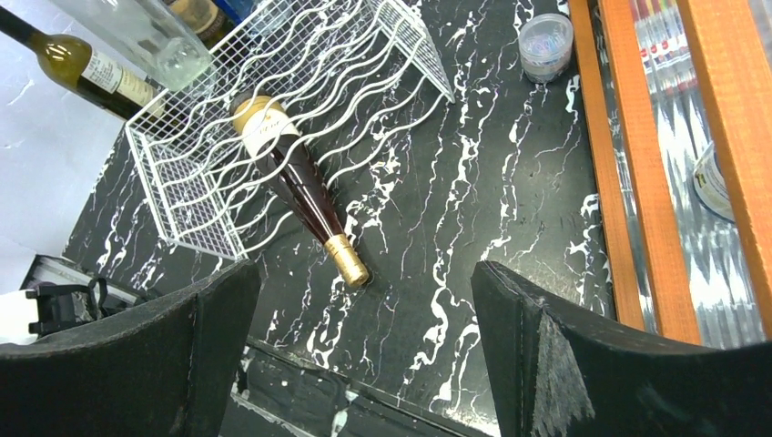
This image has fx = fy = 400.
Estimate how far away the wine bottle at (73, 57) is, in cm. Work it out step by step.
True size: about 7.1 cm
Opposite edges: (59, 84), (83, 41)
Size in pixels = sqrt((83 - 59)^2 + (84 - 41)^2) = 49 px
Depth = focal length * true size / size in pixels = 400 * 7.1 / 49 = 58.0 cm
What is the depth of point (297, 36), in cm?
67.6
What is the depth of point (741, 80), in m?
0.147
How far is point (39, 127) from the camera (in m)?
0.704
